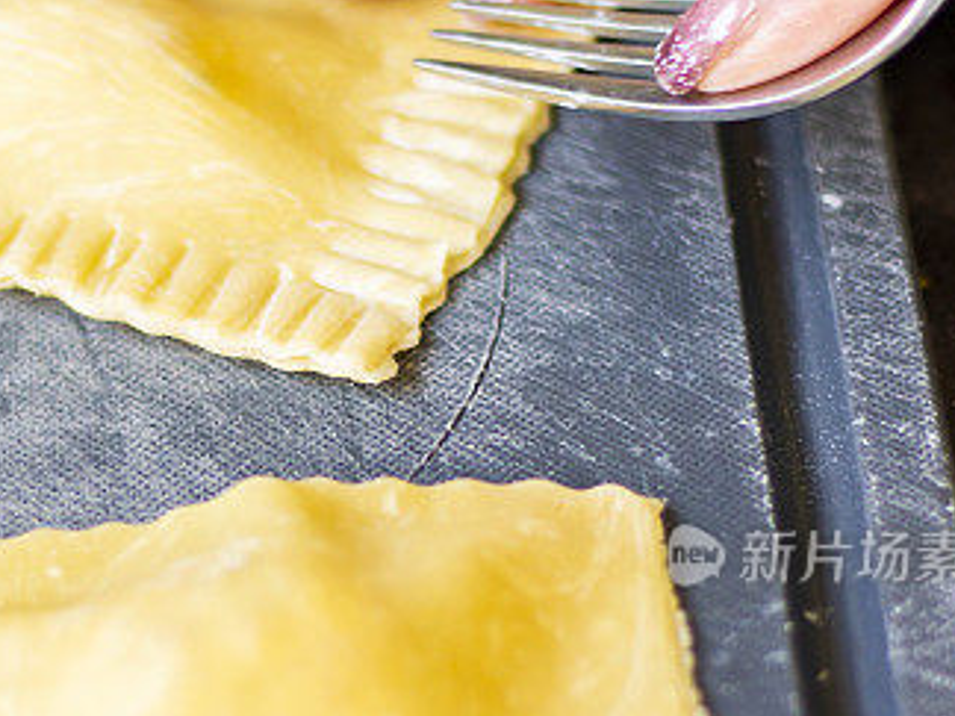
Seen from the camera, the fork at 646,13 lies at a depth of 36.4 centimetres.
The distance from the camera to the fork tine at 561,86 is 36.1 centimetres.
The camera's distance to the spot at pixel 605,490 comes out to 32.8 centimetres.
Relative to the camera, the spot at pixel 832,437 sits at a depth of 33.6 centimetres.
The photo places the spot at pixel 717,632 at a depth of 31.9 centimetres.
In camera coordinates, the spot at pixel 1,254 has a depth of 35.2 centimetres.
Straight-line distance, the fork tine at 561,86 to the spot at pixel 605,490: 5.3 centimetres.
